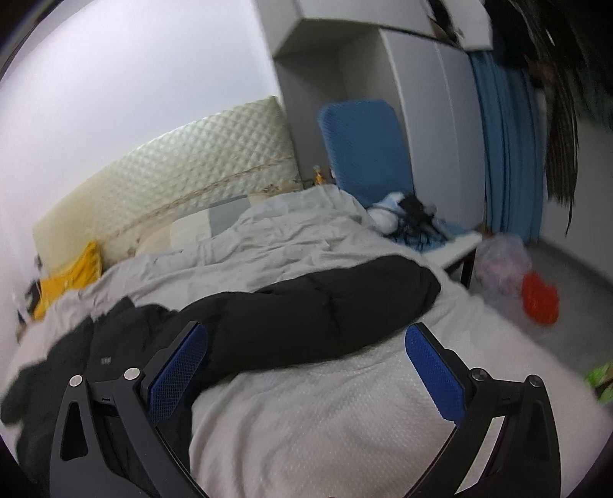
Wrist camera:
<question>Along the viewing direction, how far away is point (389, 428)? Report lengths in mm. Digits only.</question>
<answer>181</answer>
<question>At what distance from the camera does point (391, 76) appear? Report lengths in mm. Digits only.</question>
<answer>747</answer>
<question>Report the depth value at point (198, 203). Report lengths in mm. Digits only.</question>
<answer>1061</answer>
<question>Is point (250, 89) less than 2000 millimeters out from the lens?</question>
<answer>yes</answer>
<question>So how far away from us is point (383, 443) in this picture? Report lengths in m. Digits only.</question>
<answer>0.168</answer>
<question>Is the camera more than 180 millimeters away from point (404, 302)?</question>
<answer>yes</answer>
